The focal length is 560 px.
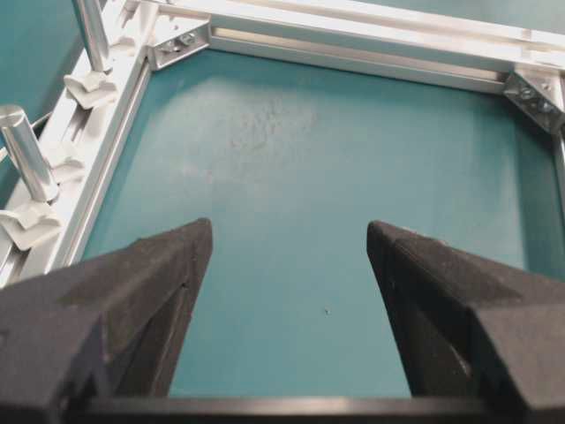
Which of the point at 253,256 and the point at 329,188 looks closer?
the point at 253,256

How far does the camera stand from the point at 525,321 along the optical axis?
88 mm

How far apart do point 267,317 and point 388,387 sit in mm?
61

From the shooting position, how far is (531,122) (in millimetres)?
337

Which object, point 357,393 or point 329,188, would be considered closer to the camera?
point 357,393

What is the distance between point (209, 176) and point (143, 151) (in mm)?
39

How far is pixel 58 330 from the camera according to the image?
0.090 m

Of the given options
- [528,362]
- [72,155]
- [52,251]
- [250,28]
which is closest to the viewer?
[528,362]

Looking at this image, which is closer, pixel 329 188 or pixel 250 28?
pixel 329 188

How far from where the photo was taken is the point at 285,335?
25.4cm

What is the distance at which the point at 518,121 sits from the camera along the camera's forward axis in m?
0.337

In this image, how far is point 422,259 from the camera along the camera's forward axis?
119 millimetres

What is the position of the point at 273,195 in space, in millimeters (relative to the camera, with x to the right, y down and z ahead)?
(0, -7, 295)

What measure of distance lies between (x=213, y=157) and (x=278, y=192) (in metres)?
0.041

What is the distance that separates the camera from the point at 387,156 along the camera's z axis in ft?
1.032

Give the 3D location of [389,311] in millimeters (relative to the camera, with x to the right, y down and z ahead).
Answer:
(30, 26, 142)

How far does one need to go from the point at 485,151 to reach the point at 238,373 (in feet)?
0.621

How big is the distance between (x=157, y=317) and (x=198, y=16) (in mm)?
237

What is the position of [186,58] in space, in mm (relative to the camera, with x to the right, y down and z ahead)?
(-52, -91, 343)

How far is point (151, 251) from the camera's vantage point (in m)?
0.128

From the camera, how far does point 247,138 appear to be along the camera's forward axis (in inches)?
12.35

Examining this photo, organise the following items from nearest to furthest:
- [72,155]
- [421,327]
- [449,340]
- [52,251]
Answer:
[449,340]
[421,327]
[52,251]
[72,155]

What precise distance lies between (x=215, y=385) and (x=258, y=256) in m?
0.065
